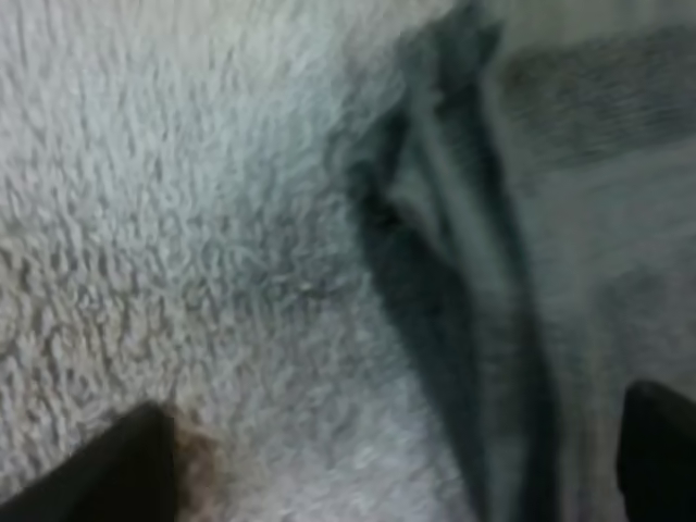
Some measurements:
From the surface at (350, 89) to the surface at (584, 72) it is 4cm.
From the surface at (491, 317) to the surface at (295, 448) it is 4cm.
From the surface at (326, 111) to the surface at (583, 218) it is 5cm.
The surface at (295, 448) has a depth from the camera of 12cm.
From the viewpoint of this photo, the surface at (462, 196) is 11cm away.
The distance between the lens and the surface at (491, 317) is 12cm.
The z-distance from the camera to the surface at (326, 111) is 11cm.
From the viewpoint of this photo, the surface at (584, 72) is 12cm away.
